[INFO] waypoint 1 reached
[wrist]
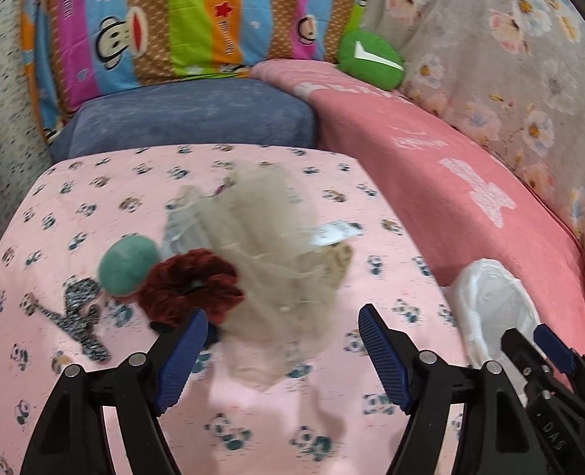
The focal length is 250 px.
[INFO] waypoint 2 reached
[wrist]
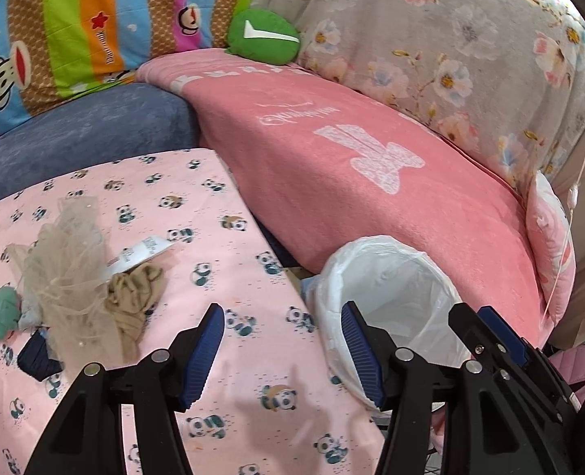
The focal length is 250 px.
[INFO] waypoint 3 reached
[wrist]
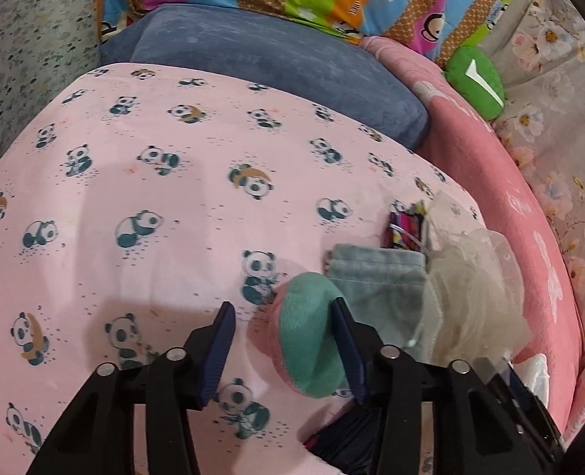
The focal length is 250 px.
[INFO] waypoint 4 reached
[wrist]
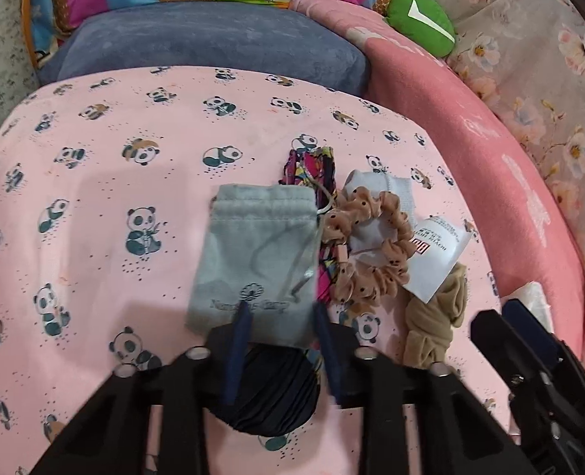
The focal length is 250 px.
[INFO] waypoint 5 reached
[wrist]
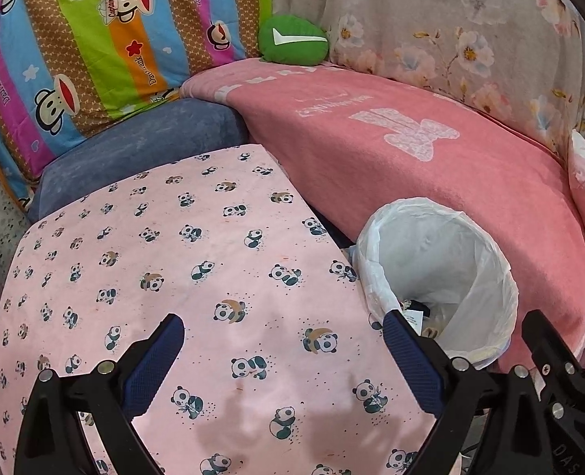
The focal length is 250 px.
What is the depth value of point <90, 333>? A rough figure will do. 0.22m.
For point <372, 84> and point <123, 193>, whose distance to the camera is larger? Point <372, 84>.
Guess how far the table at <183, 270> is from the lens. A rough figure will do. 0.30m.
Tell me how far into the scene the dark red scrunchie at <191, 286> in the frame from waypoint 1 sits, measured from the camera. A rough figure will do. 0.19m.
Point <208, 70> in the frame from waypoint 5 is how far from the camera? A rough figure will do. 0.90m.
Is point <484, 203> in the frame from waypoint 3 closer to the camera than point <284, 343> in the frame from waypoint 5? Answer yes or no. No.
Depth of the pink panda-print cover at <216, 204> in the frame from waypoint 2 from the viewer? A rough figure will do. 0.35m.
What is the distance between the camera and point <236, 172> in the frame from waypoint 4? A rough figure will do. 0.19m.
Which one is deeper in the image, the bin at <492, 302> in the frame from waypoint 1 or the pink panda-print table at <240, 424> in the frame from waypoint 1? The bin.
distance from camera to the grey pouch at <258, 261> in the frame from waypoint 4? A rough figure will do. 0.14m.
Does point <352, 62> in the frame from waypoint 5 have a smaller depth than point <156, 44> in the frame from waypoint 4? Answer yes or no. No.
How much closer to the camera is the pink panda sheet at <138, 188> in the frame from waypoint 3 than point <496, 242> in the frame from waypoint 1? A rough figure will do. 0.22m.
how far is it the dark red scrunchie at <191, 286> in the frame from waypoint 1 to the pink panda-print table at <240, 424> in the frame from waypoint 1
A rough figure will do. 0.12m.
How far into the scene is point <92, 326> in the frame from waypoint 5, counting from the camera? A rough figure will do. 0.23m.
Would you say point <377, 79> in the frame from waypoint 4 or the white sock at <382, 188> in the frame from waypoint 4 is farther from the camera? Point <377, 79> in the frame from waypoint 4.
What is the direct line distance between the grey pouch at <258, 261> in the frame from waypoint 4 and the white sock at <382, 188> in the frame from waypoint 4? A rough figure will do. 0.10m.
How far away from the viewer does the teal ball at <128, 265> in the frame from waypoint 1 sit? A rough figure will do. 0.20m.
